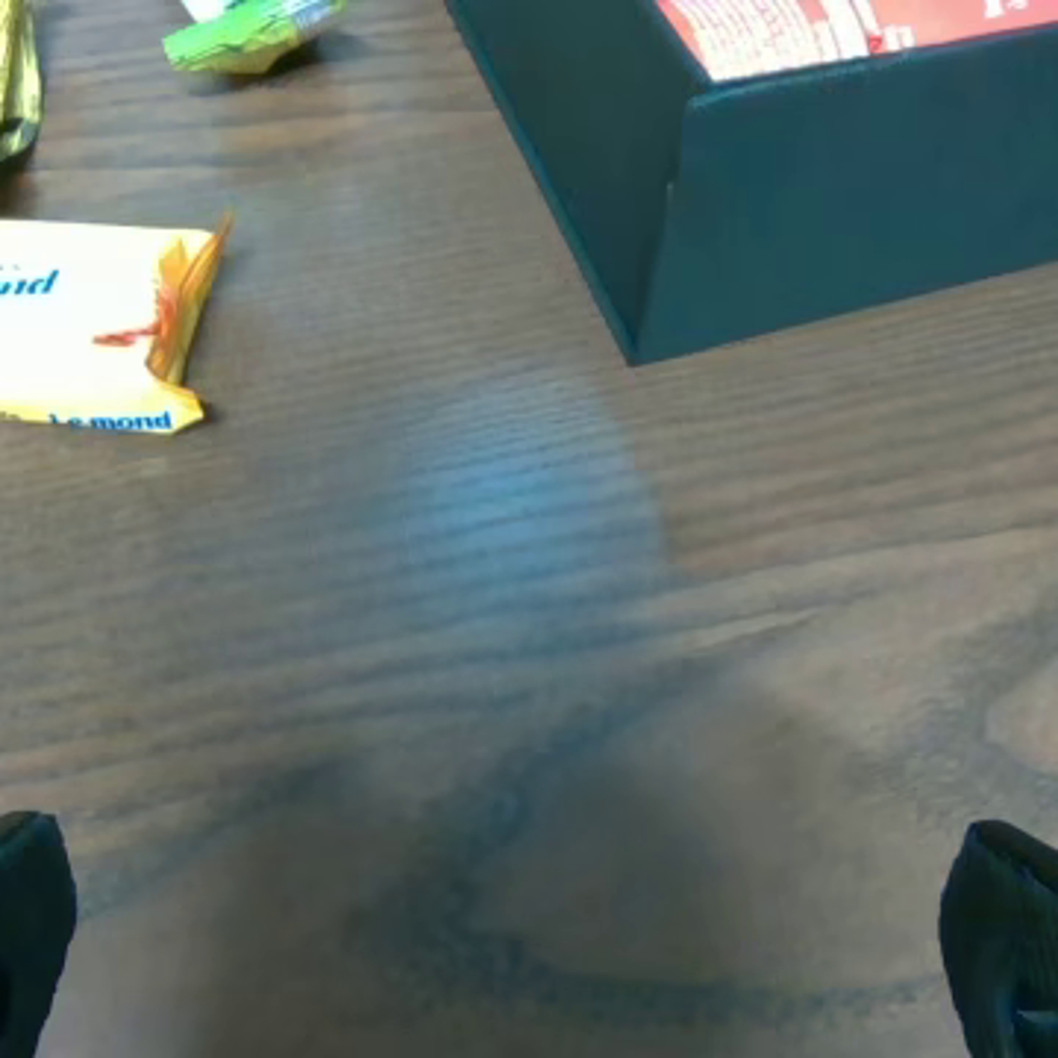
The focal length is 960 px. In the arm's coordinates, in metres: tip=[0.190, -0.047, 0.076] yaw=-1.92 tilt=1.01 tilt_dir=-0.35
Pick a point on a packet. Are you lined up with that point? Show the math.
Packet: at (54, 339)
Spot straight below the gripper: (487, 978)
Offset right in the image ≈ -0.100 m
Offset up in the image ≈ 0.128 m
Image right, in the arm's axes = (cos(yaw), sin(yaw)) = (cos(-1.92), sin(-1.92)) = (-0.342, -0.940)
Image up, in the arm's axes = (-sin(yaw), cos(yaw)) = (0.940, -0.342)
Move = offset right × image right + offset up × image up = -0.100 × (-0.342, -0.940) + 0.128 × (0.940, -0.342) = (0.155, 0.050) m
New position = tip + move = (0.190, -0.047) + (0.155, 0.050) = (0.345, 0.003) m
Distance to move = √(0.155² + 0.050²) = 0.163 m
Lined up (within 0.02 m)? 0.163 ≥ 0.02, so no
